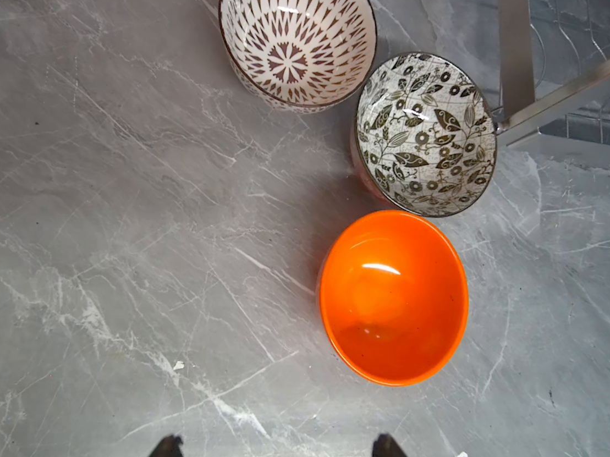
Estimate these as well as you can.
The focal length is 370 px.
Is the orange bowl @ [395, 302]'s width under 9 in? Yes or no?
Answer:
Yes.
